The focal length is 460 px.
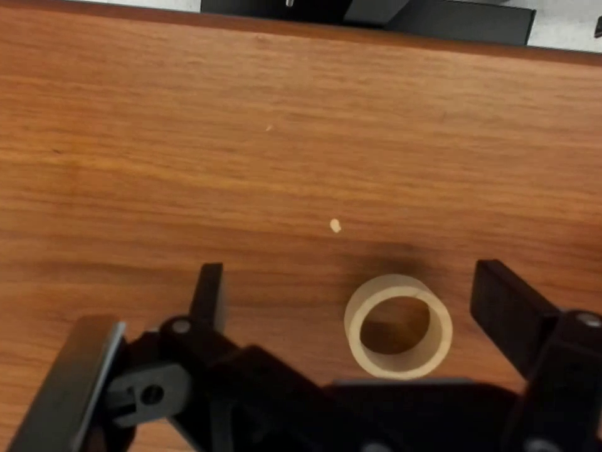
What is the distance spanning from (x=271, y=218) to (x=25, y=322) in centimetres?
11.9

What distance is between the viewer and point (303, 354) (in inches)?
7.98

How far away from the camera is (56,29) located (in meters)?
0.172

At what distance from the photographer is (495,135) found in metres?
0.186

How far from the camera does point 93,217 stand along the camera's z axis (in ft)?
0.615

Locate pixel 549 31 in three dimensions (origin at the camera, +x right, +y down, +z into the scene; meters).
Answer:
(0.459, -0.361, 0.888)

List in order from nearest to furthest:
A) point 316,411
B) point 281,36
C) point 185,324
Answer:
point 316,411 → point 185,324 → point 281,36

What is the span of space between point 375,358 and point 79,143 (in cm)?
15.1

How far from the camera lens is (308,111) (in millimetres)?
181

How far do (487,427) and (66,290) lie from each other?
173 mm

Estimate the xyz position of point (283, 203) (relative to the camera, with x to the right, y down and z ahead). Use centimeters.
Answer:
(-0.7, -0.9, 18.9)

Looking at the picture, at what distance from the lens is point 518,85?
182 millimetres

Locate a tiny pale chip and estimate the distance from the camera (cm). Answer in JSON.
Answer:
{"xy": [335, 225], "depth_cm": 19.1}

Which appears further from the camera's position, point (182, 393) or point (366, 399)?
point (182, 393)

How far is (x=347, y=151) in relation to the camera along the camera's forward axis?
0.607 feet

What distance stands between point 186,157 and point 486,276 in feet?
0.391

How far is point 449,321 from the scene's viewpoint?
184 millimetres

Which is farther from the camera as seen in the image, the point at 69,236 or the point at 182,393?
the point at 69,236
